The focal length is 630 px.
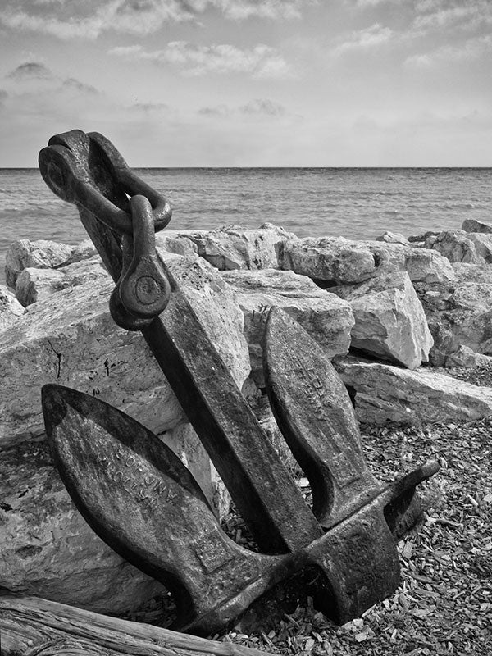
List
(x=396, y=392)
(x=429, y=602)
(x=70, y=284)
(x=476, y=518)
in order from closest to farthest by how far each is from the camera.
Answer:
(x=429, y=602) < (x=476, y=518) < (x=396, y=392) < (x=70, y=284)

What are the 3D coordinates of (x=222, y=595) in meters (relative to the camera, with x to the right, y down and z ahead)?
(-0.08, 0.91, 2.14)

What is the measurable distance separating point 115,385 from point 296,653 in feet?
4.09

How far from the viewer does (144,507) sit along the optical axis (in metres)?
2.16

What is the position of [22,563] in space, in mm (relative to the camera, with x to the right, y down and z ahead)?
(-827, 872, 2346)

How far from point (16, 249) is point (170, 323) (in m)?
6.14

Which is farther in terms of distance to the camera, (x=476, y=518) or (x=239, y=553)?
(x=476, y=518)

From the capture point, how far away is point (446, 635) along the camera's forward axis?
2.29 metres

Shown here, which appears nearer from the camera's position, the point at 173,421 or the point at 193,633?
the point at 193,633

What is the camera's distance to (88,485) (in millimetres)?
2102

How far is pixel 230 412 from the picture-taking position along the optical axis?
2.41m

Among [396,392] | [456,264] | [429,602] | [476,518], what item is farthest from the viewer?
[456,264]

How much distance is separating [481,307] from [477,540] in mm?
2843

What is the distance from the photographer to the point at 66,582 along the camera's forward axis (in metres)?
2.42

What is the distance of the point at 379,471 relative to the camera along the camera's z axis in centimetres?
332

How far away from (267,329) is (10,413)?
113cm

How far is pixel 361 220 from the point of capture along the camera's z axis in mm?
18469

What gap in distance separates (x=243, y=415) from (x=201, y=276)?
900mm

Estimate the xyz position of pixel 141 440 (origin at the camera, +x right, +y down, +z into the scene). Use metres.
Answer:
(-0.37, 0.40, 2.26)

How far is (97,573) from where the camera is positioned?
2451 mm

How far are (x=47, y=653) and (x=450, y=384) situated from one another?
295 cm

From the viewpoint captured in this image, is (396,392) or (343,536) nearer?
(343,536)

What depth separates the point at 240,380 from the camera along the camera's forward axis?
302cm
